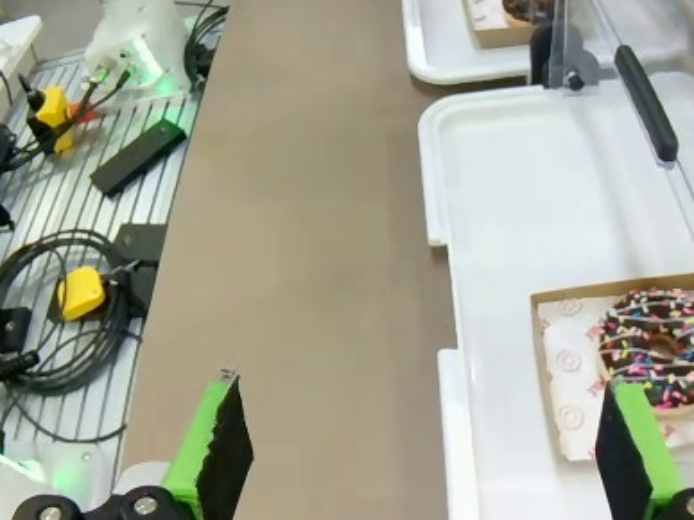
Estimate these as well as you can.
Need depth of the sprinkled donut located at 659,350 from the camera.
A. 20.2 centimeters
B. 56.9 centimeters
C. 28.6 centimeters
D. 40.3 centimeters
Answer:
D
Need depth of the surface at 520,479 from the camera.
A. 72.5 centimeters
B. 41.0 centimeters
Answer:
B
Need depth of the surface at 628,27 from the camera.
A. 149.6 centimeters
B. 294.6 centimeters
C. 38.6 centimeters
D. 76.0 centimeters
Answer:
C
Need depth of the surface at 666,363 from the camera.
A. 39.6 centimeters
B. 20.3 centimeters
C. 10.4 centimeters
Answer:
A
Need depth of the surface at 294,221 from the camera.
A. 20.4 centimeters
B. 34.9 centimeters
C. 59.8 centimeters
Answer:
C
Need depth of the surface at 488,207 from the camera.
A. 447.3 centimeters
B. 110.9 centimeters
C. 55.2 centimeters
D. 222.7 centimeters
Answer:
C
